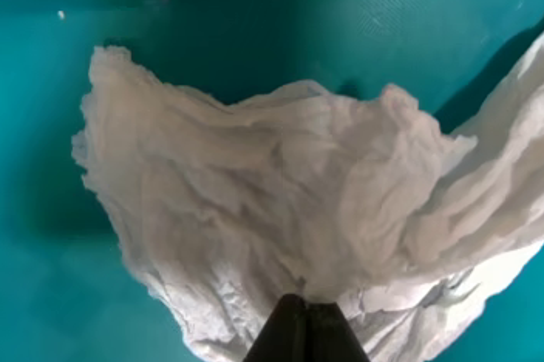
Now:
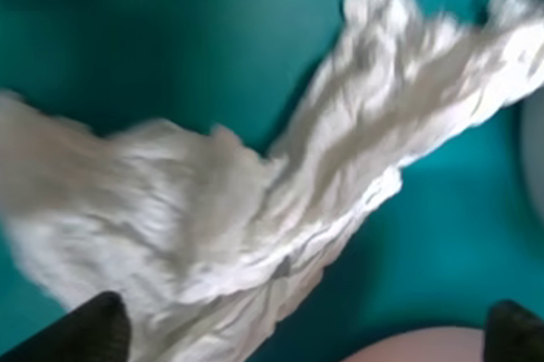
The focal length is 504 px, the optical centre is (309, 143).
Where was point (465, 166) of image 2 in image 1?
out of view
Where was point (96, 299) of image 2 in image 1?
on the gripper
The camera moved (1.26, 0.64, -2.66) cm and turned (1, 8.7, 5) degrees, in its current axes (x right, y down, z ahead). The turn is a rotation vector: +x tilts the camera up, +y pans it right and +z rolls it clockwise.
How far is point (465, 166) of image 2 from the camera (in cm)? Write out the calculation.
In image 1: out of view, so can't triangulate
Depth ≈ 14.0 cm
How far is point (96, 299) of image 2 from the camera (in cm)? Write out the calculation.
In image 1: it moves with the camera, so can't triangulate
Depth ≈ 8.7 cm
